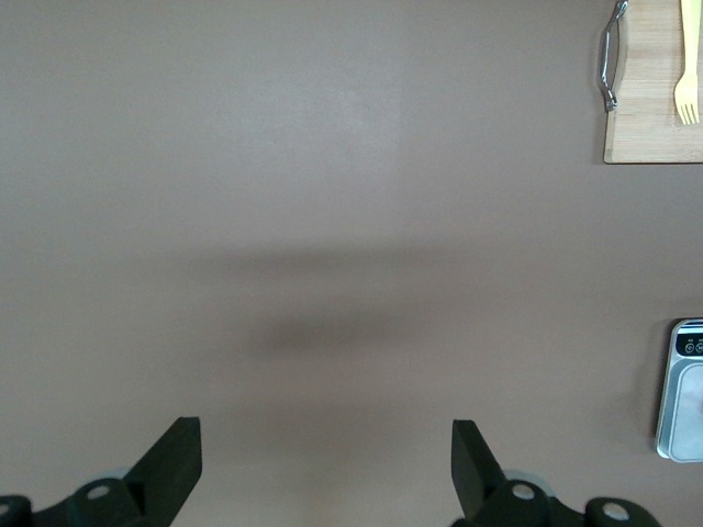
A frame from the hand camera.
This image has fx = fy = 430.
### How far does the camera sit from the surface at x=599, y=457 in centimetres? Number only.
60

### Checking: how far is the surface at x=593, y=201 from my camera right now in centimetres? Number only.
52

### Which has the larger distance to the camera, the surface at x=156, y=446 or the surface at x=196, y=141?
surface at x=196, y=141

